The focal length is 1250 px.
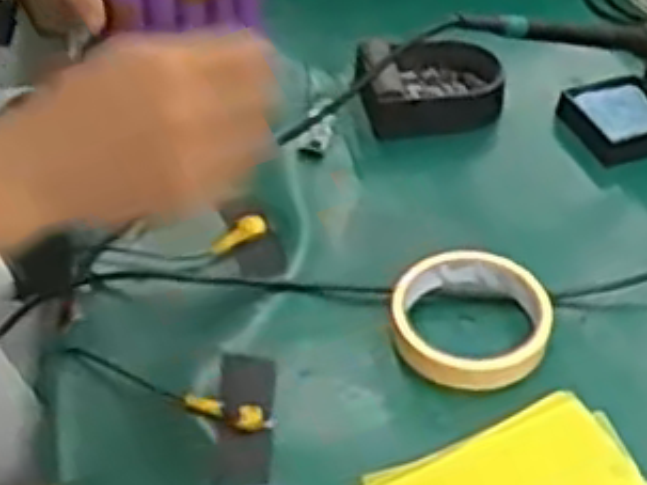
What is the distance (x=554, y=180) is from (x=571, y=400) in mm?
229

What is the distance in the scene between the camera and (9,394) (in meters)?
0.838

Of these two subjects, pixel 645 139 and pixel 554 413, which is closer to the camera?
pixel 554 413

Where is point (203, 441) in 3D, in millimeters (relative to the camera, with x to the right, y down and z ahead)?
(-61, 101, 642)

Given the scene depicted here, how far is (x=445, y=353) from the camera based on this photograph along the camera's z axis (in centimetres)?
67.3

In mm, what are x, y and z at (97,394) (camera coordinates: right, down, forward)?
(-118, 79, 661)

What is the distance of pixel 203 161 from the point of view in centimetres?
57.0

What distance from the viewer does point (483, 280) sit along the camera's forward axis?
0.722 meters

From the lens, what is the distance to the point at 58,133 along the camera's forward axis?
0.552m

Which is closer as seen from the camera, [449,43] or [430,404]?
[430,404]

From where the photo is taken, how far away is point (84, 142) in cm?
55.5

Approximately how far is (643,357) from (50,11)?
1.661ft

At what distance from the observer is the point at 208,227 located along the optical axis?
29.32 inches

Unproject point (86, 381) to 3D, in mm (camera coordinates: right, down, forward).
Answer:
(-124, 73, 667)

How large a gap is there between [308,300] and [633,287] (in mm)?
193

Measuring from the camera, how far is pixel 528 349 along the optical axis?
0.673 metres

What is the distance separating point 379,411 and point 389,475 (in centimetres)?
4.1

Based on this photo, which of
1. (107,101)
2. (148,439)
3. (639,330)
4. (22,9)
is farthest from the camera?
(22,9)

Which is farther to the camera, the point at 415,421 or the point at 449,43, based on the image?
the point at 449,43

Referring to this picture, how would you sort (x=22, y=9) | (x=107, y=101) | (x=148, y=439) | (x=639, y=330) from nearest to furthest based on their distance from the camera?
1. (x=107, y=101)
2. (x=148, y=439)
3. (x=639, y=330)
4. (x=22, y=9)

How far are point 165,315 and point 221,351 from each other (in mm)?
51

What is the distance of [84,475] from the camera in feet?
2.090

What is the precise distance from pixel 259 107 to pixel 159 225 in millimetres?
192
